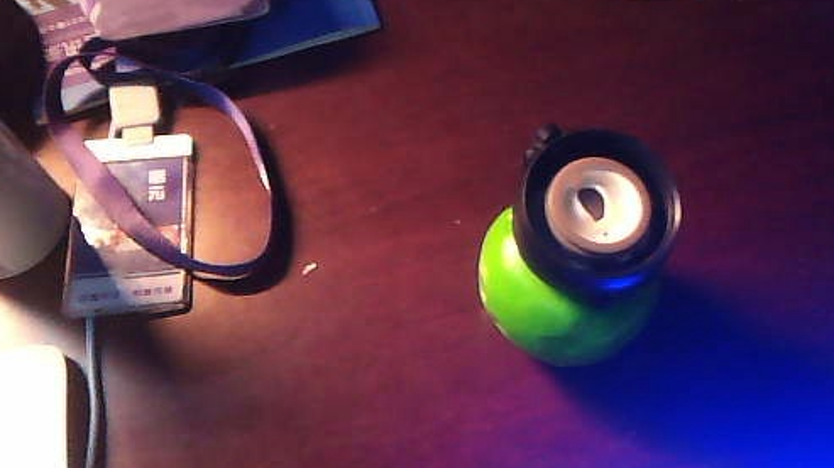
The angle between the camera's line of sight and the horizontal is 64 deg.
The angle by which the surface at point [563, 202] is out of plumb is 65 deg.
